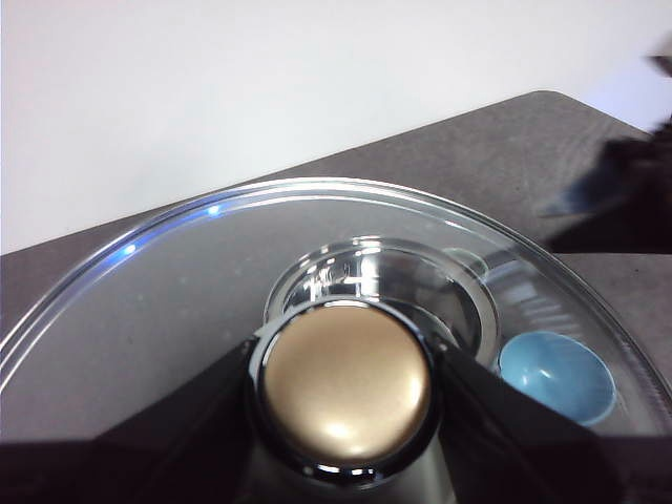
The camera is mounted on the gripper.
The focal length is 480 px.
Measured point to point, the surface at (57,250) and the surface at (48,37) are 33.2 centimeters apart.
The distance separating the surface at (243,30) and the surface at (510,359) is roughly 62.5 centimeters.
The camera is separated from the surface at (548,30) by 104.8 centimeters.
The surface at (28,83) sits 66.3 centimeters from the camera.
